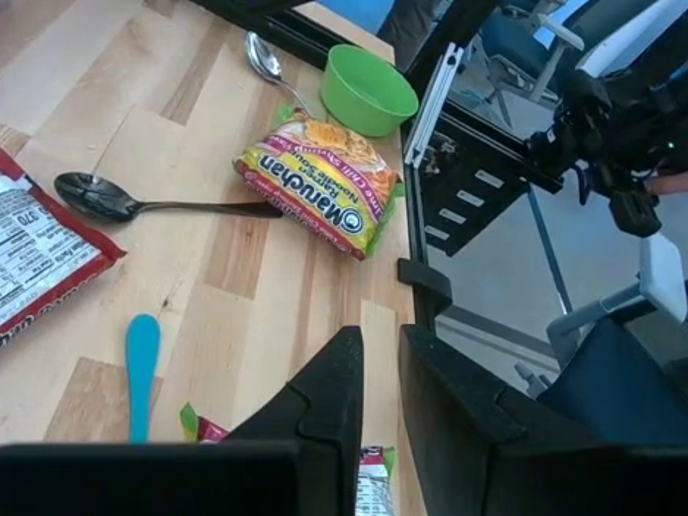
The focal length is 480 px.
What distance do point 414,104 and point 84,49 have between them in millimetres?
337

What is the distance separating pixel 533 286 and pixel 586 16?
133.1 cm

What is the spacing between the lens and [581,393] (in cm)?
99.0

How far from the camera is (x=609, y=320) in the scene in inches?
47.11

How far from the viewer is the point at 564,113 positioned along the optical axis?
0.649m

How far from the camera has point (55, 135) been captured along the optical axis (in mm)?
340

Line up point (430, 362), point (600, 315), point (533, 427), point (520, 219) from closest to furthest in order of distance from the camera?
point (533, 427) → point (430, 362) → point (600, 315) → point (520, 219)

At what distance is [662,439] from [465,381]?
1.240 metres

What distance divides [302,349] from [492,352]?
5.335 ft

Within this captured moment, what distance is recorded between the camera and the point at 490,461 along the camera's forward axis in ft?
0.191

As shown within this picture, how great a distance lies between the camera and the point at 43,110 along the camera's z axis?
34.8 cm

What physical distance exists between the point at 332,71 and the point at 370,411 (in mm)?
356

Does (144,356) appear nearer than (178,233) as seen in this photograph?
Yes

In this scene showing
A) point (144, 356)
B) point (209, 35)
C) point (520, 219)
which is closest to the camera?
point (144, 356)

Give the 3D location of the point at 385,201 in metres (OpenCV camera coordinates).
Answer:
(0.036, -0.049, 0.415)

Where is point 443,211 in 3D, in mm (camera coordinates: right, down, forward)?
(156, -72, 746)

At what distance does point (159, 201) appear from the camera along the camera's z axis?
0.349 m

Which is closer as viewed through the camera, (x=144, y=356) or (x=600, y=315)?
(x=144, y=356)

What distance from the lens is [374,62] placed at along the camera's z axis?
1.876 feet

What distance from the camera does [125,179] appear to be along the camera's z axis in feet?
1.138

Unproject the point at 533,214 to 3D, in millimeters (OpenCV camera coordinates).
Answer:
(1087, -248, 2731)

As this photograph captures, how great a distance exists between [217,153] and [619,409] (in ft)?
3.357

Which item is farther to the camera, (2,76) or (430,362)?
(2,76)
